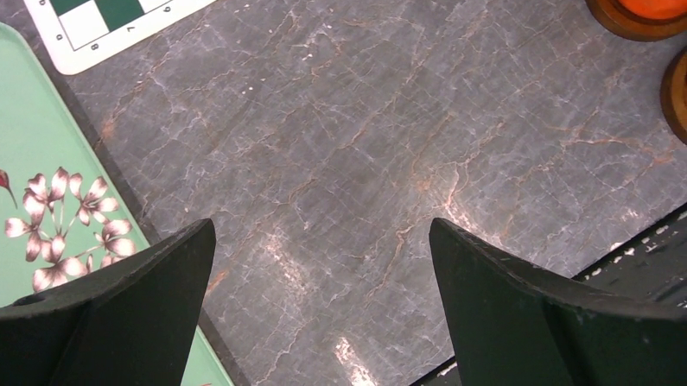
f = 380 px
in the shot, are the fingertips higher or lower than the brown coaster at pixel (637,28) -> lower
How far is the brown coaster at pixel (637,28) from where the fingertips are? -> 34.9 cm
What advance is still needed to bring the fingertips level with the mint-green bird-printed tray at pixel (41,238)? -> 8.8 cm
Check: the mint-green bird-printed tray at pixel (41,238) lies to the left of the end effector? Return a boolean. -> true
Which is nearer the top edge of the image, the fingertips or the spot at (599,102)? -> the spot at (599,102)
